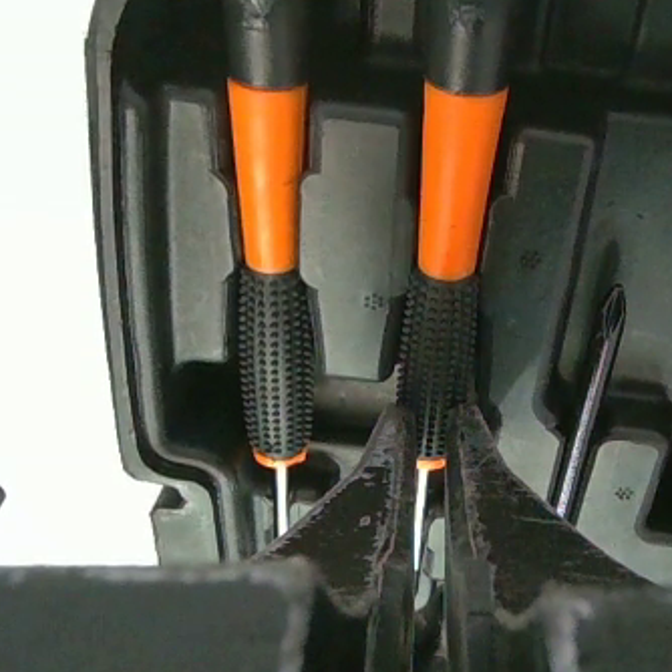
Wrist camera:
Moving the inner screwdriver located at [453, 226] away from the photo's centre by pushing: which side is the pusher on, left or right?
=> left
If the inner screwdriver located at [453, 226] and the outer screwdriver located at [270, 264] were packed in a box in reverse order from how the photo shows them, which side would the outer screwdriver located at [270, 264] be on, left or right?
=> right
